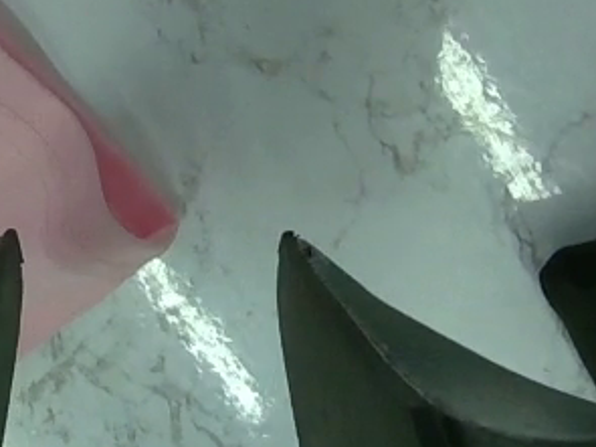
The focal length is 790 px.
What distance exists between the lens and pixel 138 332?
18.1cm

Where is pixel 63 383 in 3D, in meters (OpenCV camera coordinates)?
(-0.056, 0.038, 0.187)

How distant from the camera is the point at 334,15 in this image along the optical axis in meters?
0.155

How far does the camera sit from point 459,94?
0.525 ft

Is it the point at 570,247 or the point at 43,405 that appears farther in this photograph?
the point at 43,405

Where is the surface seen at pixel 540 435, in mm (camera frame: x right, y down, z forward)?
(18, 16, 67)

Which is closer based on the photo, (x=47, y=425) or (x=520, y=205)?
(x=520, y=205)

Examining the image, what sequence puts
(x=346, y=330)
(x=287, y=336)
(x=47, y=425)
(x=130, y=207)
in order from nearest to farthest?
1. (x=346, y=330)
2. (x=287, y=336)
3. (x=130, y=207)
4. (x=47, y=425)

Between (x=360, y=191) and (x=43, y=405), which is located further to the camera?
(x=43, y=405)

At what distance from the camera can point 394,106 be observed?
161 mm

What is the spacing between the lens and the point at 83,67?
16.0 centimetres

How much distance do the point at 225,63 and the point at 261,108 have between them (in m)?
0.012

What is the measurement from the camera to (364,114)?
6.37 inches

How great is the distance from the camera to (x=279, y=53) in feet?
0.518

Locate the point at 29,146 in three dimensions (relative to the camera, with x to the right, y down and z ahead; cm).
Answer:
(-5.9, -1.7, 16.6)

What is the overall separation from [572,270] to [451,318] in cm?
2.8

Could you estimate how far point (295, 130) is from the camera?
163mm

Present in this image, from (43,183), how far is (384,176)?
73mm

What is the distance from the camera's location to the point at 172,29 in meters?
0.156

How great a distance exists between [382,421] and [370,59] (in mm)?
87

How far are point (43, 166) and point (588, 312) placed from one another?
11.2 cm

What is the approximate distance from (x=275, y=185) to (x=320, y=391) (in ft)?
0.190

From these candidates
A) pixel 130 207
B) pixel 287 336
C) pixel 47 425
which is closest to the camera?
pixel 287 336
